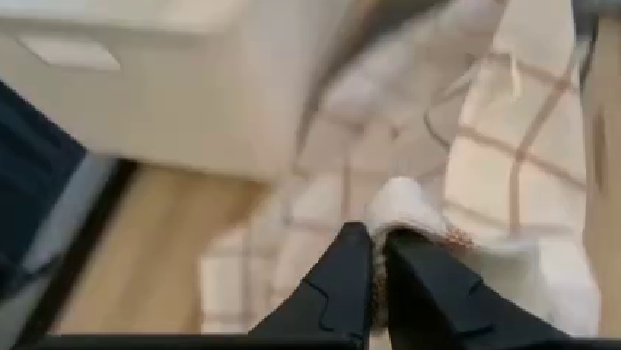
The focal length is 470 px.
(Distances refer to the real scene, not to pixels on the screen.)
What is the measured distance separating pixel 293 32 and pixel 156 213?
23.8 cm

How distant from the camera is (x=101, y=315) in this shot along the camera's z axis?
449 millimetres

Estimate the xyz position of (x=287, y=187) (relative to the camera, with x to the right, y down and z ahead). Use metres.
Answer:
(-0.021, 0.012, 0.455)

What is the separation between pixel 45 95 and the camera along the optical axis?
0.428m

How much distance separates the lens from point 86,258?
0.492 metres

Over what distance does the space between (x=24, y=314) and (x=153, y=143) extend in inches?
8.14

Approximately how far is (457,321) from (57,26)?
35.4 cm

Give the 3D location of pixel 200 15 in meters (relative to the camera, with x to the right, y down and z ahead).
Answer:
(-0.146, -0.212, 0.626)

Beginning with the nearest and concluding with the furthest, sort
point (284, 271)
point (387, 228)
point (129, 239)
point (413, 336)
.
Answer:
point (413, 336)
point (387, 228)
point (284, 271)
point (129, 239)

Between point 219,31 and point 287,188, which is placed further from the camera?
point 287,188

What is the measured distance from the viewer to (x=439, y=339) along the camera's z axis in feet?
0.210

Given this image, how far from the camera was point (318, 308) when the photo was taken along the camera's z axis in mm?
68

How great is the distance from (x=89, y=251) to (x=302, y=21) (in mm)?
320

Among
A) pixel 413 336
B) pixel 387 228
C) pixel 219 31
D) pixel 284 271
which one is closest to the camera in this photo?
pixel 413 336

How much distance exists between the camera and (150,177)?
0.531 metres

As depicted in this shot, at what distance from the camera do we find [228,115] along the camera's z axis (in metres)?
0.381

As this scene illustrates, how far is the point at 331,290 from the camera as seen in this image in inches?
2.87

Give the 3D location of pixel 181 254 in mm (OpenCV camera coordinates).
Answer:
(-125, 77, 462)

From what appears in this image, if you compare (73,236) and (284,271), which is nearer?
(284,271)

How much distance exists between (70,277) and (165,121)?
0.202 meters

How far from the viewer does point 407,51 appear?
485mm

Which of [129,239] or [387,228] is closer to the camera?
[387,228]

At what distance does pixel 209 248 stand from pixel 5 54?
0.771 ft
